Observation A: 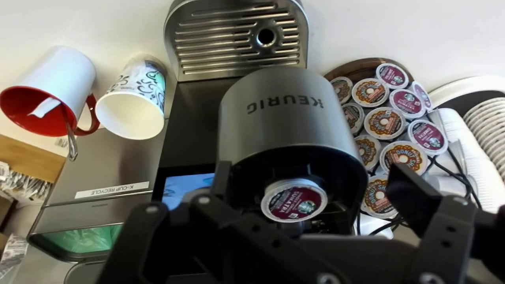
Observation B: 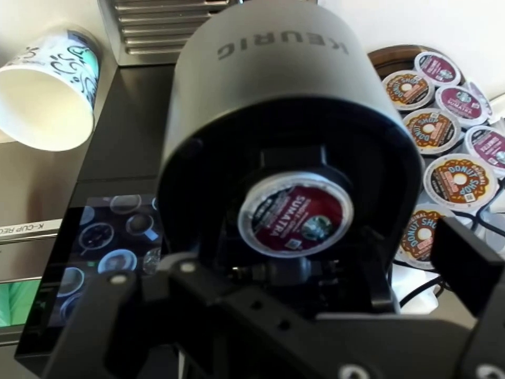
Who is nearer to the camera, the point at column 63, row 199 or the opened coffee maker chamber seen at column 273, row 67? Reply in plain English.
I'd say the opened coffee maker chamber seen at column 273, row 67.

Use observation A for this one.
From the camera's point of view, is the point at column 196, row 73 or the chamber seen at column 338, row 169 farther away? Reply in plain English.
The point at column 196, row 73 sits farther back.

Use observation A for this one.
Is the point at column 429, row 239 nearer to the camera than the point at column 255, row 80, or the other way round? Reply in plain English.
The point at column 429, row 239 is closest.

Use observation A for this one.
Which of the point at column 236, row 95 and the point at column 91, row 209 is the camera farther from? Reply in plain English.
The point at column 91, row 209 is the farther one.

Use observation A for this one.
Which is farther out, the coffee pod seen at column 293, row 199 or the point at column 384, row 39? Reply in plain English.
The point at column 384, row 39 is further.

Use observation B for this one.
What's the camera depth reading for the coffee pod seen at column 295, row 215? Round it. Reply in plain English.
Depth: 0.17 meters.

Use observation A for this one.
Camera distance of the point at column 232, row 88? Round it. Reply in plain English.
That's 0.25 meters.

